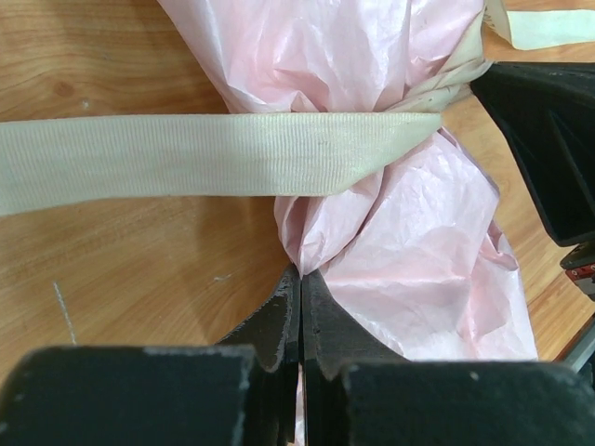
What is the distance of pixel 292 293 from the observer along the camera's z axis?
0.113 metres

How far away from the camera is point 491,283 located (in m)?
0.160

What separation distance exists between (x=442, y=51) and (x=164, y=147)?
0.331 feet

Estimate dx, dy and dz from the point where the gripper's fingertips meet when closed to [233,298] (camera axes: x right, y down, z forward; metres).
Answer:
(-0.028, 0.012, 0.016)

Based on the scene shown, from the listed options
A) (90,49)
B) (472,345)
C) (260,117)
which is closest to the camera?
(260,117)

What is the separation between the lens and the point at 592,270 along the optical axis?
0.139 metres

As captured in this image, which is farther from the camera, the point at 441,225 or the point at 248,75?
the point at 441,225

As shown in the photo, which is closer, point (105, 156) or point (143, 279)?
point (105, 156)

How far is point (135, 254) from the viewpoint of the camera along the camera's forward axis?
0.470ft

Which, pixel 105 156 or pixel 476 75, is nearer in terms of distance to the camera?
pixel 105 156

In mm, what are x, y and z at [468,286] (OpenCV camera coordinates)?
(65, 24, 150)

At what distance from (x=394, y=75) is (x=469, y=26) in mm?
40

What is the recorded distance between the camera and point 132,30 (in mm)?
138

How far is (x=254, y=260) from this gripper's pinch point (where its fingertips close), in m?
0.029

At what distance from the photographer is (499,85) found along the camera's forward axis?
6.16 inches

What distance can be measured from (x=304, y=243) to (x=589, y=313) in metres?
0.370

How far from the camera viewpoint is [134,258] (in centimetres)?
14.3

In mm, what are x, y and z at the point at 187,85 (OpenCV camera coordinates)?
(-41, -51, 149)

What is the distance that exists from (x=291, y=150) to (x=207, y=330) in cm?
8.4

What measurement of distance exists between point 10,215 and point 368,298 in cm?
11.8

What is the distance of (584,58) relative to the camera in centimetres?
32.2

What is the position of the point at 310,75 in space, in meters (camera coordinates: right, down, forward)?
(0.004, -0.045, 0.123)

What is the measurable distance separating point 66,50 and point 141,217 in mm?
58

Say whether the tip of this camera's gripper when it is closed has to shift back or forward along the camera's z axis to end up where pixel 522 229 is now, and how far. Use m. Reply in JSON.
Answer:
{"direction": "forward", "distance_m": 0.138}

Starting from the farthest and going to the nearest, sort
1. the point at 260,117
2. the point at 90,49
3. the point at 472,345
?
the point at 472,345 > the point at 90,49 > the point at 260,117

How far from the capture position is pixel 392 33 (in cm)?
12.7

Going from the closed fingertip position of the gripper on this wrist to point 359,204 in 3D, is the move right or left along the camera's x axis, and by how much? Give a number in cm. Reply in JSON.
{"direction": "right", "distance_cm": 1.8}
